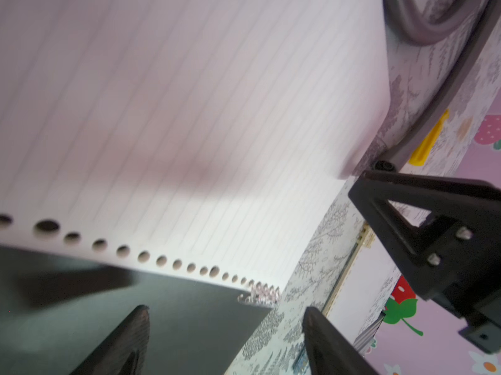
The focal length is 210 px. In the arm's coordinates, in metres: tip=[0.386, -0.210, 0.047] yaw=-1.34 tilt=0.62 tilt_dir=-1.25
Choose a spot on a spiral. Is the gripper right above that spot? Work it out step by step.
Spiral: at (260, 295)
Spot straight below the gripper: (196, 268)
Offset right in the image ~ 0.054 m
Offset up in the image ~ -0.056 m
Image right, in the arm's axes = (cos(yaw), sin(yaw)) = (cos(-1.34), sin(-1.34)) = (0.229, -0.973)
Image up, in the arm's axes = (-sin(yaw), cos(yaw)) = (0.973, 0.229)
Move = offset right * image right + offset up * image up = 0.054 * (0.229, -0.973) + (-0.056) * (0.973, 0.229) = (-0.042, -0.065) m
New position = tip + move = (0.386, -0.210) + (-0.042, -0.065) = (0.344, -0.275) m
Distance to move = sqrt((-0.042)**2 + (-0.065)**2) = 0.077 m
Lined up (within 0.02 m)? 0.077 >= 0.02, so no
